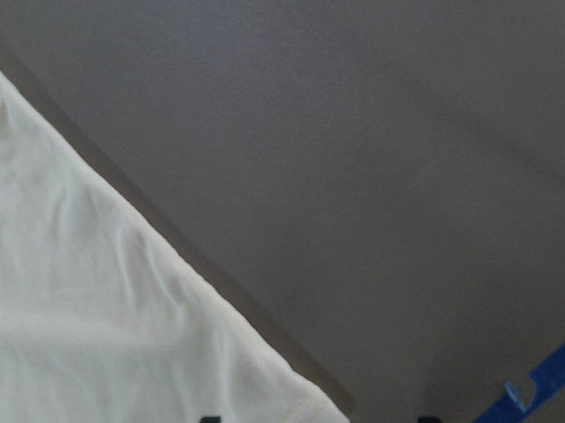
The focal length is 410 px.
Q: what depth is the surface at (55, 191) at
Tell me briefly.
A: Seen from the camera, the surface at (55, 191) lies at a depth of 8 inches.
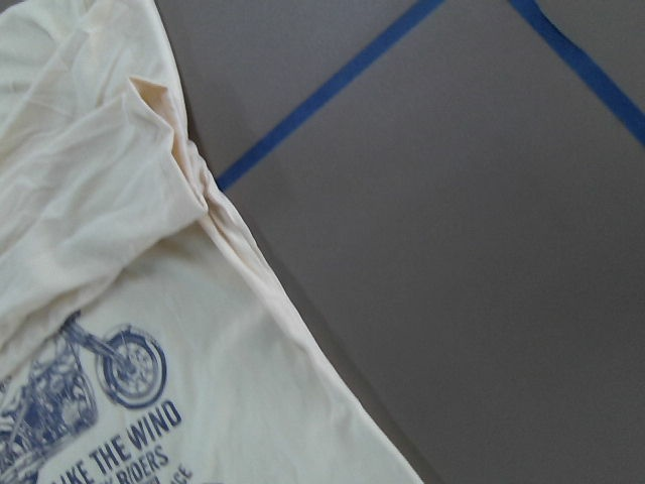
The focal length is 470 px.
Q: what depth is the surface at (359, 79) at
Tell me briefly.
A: Seen from the camera, the surface at (359, 79) lies at a depth of 10 inches.
